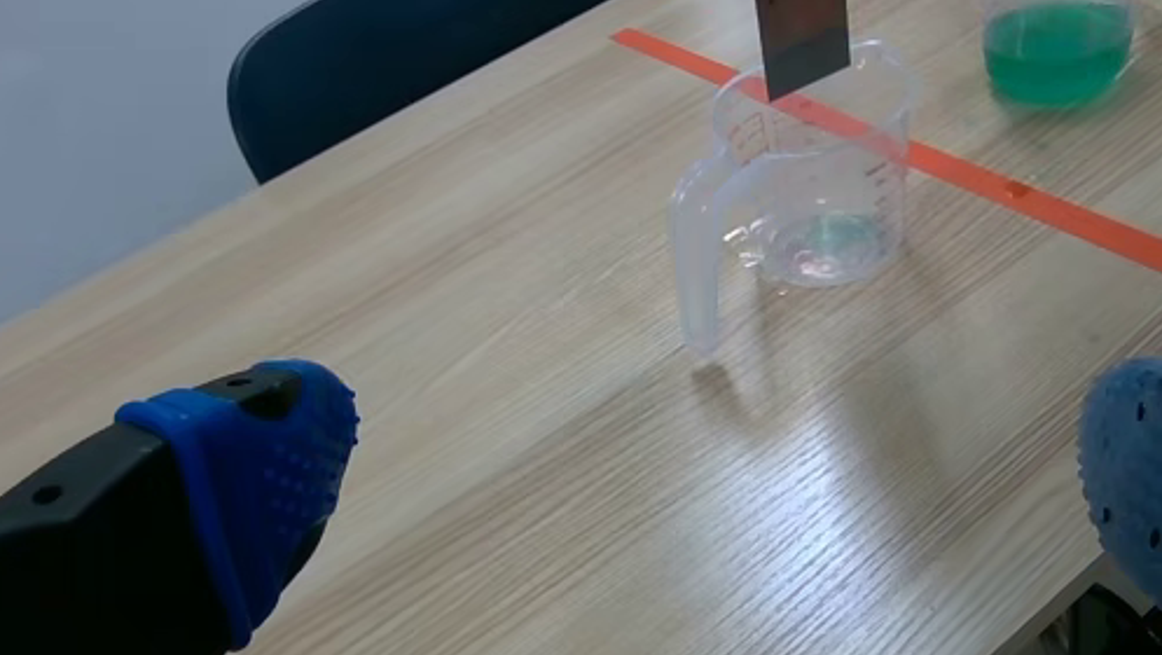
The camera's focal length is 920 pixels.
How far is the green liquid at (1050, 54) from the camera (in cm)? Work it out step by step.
Real size ≈ 7.3 cm
Endpoints: (985, 54), (1128, 54)
Size in pixels = 1128 − 985 = 143 px
Depth = focal length × real size ÷ size in pixels = 920 × 7.3 ÷ 143 = 47.0 cm
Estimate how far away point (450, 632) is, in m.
0.36
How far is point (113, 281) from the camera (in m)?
0.63
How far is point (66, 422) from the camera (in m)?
0.53
